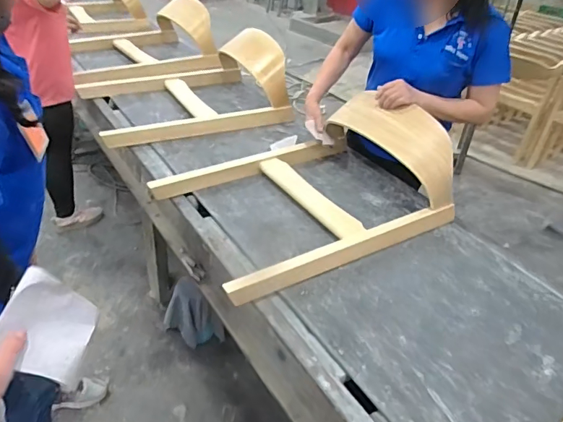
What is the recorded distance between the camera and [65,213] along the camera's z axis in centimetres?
221.9

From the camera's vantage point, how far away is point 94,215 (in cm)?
230.4

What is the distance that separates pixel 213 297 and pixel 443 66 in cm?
92.9

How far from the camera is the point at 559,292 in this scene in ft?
3.72

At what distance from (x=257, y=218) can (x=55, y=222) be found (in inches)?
54.24

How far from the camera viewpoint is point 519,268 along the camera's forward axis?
3.911 ft

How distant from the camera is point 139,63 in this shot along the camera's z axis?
6.747 ft

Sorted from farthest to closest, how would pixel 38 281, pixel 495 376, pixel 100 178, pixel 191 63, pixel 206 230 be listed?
pixel 100 178, pixel 191 63, pixel 206 230, pixel 495 376, pixel 38 281

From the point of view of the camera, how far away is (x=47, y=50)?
165.9 centimetres

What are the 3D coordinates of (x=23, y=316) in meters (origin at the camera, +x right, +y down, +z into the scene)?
(-0.299, 0.123, 0.538)

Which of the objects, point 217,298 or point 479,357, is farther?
point 217,298

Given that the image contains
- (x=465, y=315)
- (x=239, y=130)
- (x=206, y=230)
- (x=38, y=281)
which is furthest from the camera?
(x=239, y=130)

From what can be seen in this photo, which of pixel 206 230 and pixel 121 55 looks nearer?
pixel 206 230

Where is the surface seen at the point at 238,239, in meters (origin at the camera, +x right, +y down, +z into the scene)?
(-0.112, 0.075, 1.208)

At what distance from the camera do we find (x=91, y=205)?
2368 millimetres

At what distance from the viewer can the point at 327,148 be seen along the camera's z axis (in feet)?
5.22

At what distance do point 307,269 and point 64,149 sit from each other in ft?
4.67

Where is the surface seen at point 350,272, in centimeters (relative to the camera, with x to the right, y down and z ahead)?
(16.9, 15.2, 113.1)

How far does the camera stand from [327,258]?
1115 mm

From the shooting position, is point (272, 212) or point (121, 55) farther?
point (121, 55)

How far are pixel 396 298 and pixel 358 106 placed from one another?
63.5 cm

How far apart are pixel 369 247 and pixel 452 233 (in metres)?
0.28

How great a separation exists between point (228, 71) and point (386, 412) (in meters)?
1.63
